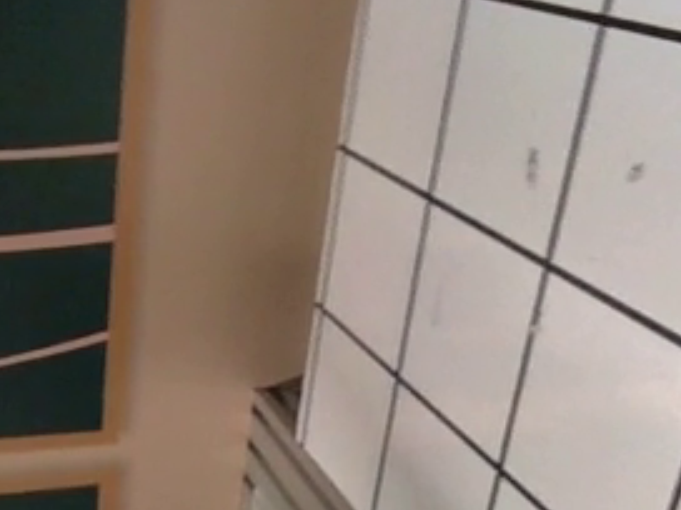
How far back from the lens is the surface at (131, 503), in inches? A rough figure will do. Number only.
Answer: 28
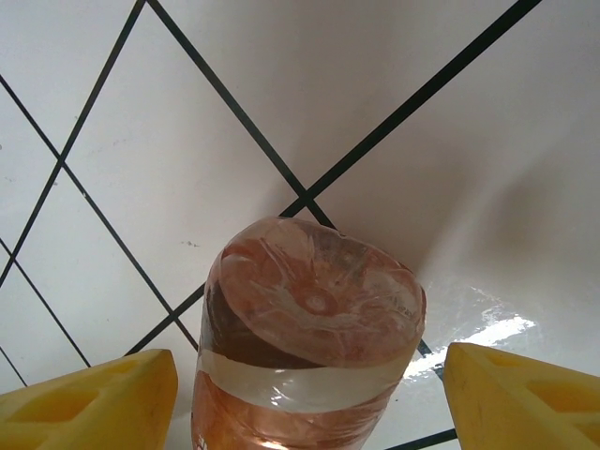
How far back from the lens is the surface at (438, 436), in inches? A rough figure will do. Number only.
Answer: 5
